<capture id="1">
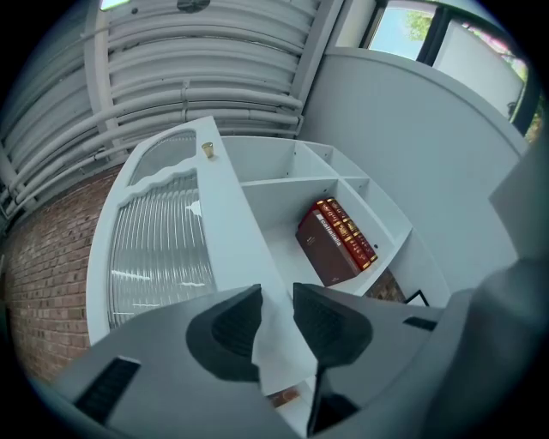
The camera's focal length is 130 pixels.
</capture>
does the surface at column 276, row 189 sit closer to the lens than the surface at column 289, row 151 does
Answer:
yep
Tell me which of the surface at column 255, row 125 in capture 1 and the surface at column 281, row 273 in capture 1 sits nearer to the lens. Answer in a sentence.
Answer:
The surface at column 281, row 273 in capture 1 is closer to the camera.
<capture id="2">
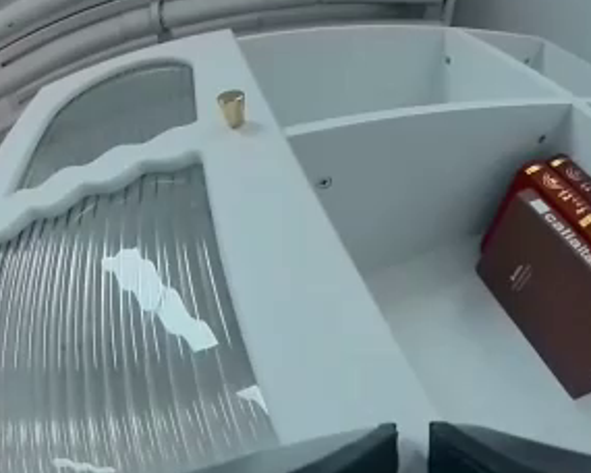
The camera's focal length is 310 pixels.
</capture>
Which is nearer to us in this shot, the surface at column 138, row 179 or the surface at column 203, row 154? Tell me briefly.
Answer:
The surface at column 203, row 154, I think.
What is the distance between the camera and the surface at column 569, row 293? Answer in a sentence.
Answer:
The depth is 25.0 cm.
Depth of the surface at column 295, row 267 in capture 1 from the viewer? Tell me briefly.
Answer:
Depth: 45.9 cm.
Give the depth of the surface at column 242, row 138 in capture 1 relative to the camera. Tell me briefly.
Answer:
Depth: 47.9 cm.
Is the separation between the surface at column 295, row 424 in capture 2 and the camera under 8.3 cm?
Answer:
nope
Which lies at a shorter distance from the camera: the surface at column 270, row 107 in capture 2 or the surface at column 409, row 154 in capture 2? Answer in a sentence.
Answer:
It looks like the surface at column 409, row 154 in capture 2 is nearer.
